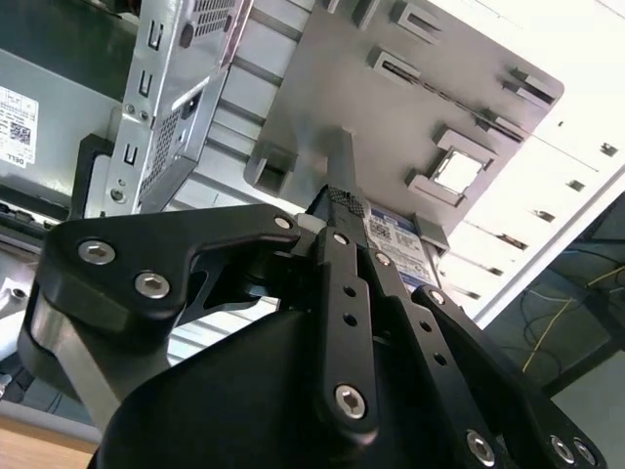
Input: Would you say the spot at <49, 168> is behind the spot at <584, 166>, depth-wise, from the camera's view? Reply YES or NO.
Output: NO.
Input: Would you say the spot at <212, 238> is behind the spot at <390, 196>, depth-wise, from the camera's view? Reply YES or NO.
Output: NO.
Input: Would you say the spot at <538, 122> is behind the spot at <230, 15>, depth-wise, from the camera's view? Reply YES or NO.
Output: YES.
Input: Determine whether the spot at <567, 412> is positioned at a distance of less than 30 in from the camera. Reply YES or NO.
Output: NO.
